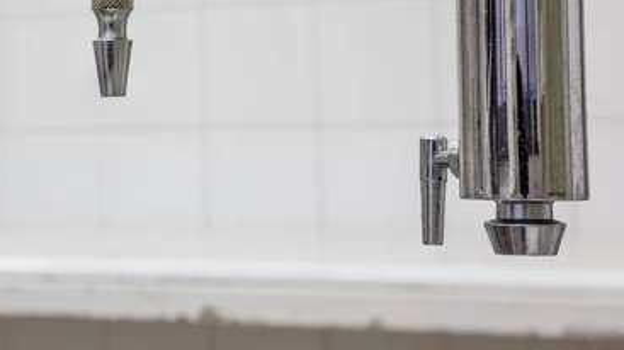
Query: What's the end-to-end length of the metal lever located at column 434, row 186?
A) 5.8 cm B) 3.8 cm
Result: B)
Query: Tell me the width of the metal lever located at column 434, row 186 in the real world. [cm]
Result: 0.9 cm.
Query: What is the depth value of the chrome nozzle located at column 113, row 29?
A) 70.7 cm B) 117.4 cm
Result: A)
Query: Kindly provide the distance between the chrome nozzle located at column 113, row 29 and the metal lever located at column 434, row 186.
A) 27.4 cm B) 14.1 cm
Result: B)
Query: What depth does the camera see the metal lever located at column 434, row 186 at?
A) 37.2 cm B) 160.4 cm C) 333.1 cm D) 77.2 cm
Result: D)
